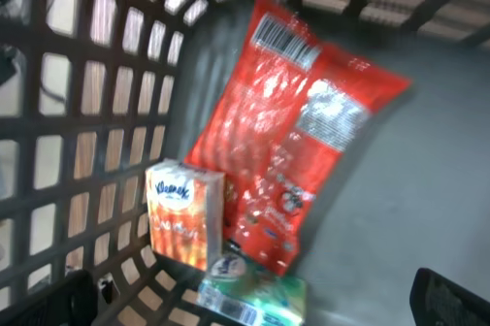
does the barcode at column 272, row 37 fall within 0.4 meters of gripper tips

Yes

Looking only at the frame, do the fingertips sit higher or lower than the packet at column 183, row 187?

Lower

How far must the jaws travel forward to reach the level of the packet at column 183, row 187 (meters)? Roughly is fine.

0.11 meters

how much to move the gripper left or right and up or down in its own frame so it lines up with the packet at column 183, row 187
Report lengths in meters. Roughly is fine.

0.05 meters left, then 0.03 meters down

